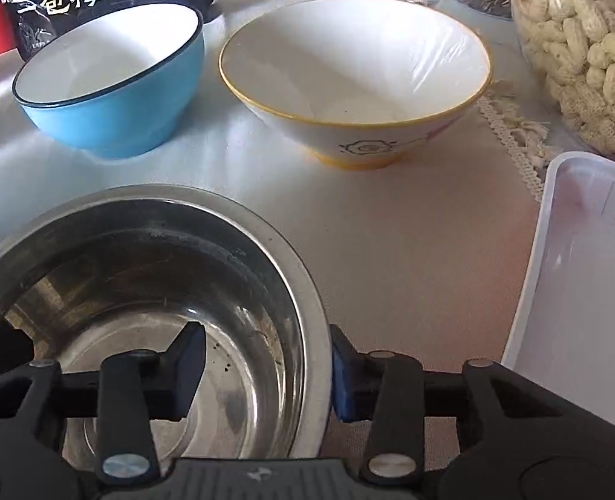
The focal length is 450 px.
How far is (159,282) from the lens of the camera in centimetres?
17.2

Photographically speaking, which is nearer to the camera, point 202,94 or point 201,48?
point 201,48

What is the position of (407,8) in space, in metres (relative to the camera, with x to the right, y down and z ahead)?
(0.070, -0.159, 0.265)

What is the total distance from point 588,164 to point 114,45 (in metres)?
0.342

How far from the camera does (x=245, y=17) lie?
423 millimetres

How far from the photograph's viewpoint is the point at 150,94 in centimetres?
24.0

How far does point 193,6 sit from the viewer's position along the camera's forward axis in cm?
40.3

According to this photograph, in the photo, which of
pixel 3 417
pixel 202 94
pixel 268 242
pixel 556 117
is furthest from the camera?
pixel 202 94

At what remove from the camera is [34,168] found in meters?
0.298

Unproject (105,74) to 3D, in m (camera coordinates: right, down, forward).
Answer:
(-0.157, -0.138, 0.311)

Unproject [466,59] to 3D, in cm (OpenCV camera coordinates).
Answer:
(9.4, -10.7, 23.1)

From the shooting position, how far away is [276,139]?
0.291 m

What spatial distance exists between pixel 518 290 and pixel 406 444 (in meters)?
0.169

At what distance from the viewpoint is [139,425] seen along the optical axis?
6.6cm

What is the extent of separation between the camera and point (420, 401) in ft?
0.254

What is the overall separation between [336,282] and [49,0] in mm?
437

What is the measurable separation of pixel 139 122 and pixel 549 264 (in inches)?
9.79

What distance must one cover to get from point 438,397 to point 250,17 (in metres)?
0.439

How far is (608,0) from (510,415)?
0.238 meters

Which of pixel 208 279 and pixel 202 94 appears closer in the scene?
pixel 208 279

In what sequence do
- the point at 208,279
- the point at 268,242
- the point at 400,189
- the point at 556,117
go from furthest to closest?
the point at 556,117 → the point at 400,189 → the point at 208,279 → the point at 268,242

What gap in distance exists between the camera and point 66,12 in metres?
0.387

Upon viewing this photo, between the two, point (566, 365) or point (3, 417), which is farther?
point (566, 365)
